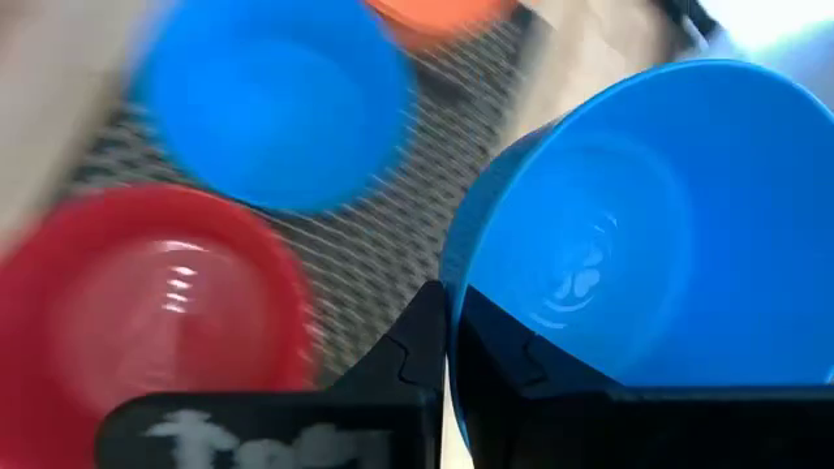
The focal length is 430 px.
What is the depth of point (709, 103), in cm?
12.0
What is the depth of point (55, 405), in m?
0.170
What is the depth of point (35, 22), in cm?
23.4
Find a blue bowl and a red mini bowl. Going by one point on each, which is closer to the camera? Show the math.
Blue bowl: pixel (274, 80), depth ≈ 23.3 cm
Red mini bowl: pixel (154, 304), depth ≈ 20.0 cm
Comparison: 20.0 < 23.3
Closer to the camera: red mini bowl
